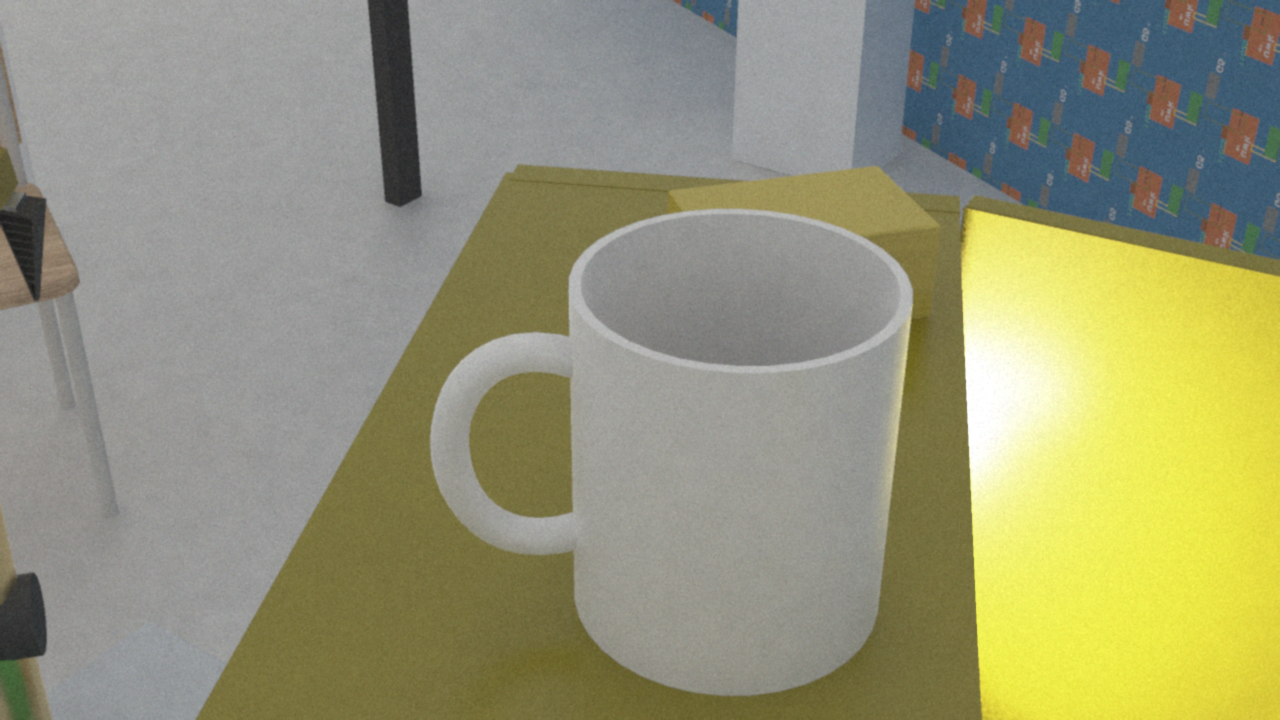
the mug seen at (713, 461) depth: 36 centimeters
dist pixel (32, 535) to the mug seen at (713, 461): 246 centimeters
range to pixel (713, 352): 44 centimeters
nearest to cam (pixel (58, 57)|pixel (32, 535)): pixel (32, 535)
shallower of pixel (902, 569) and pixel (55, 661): pixel (902, 569)
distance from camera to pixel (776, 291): 43 centimeters
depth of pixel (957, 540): 45 centimeters
